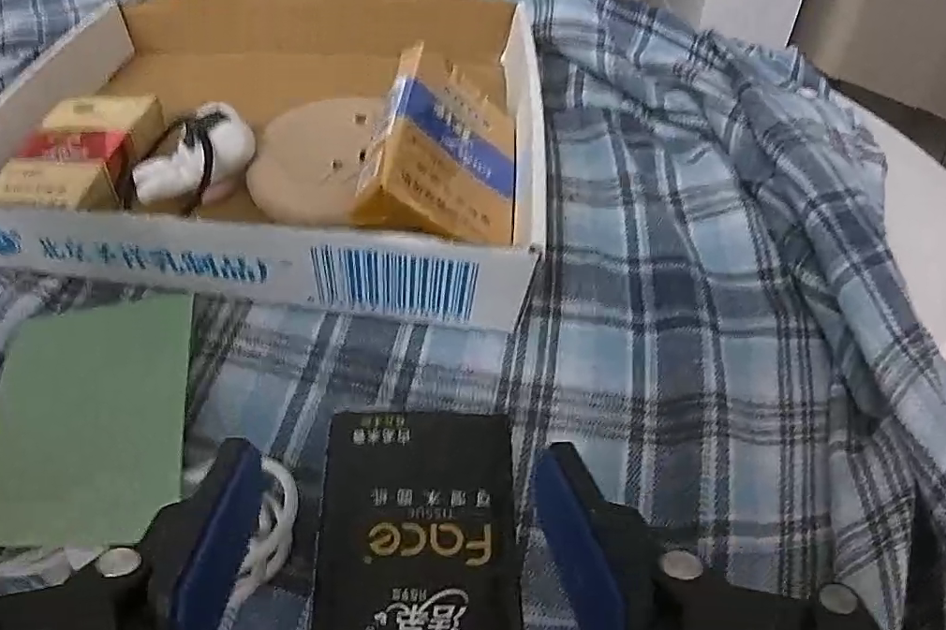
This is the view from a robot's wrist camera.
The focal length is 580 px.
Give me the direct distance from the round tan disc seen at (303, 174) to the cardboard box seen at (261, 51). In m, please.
0.140 metres
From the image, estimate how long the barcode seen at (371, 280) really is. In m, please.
0.048 metres
